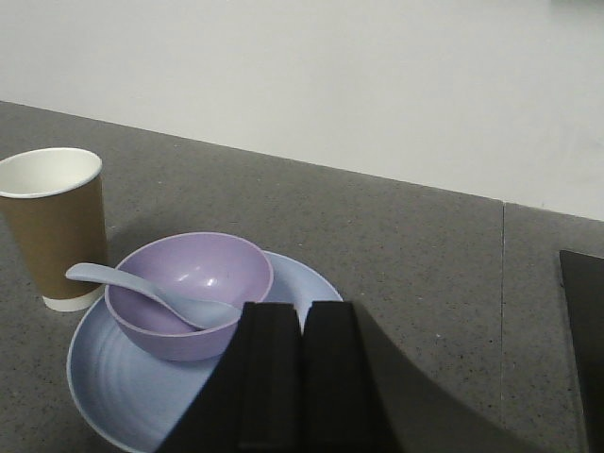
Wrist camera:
the round shallow light blue plate @ (123,387) depth estimate	0.349 m.
the small lavender-purple plastic bowl @ (189,293) depth estimate	0.435 m.
the short pale blue-white plastic spoon @ (142,291) depth estimate	0.376 m.
the cup @ (54,226) depth estimate	0.379 m.
the spot at (140,23) depth estimate	0.727 m.
the spot at (357,262) depth estimate	0.511 m.
farthest of the spot at (137,46) and the spot at (202,310)	The spot at (137,46).
the spot at (64,437)/the spot at (29,346) farther from lens	The spot at (29,346).
